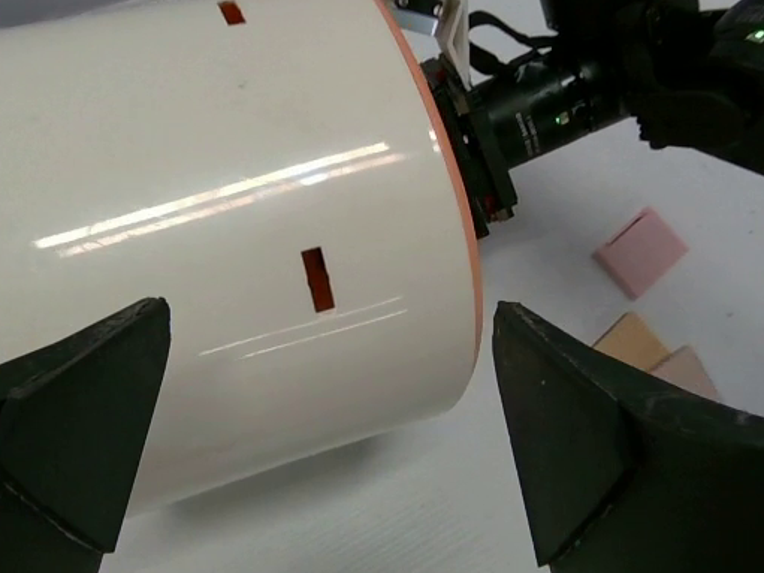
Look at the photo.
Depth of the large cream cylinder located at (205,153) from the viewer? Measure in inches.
around 7.7 in
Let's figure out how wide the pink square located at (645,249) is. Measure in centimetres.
around 5.0 cm
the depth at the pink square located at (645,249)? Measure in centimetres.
around 50.4 cm
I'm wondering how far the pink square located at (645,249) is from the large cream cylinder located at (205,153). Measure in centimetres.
around 43.4 cm
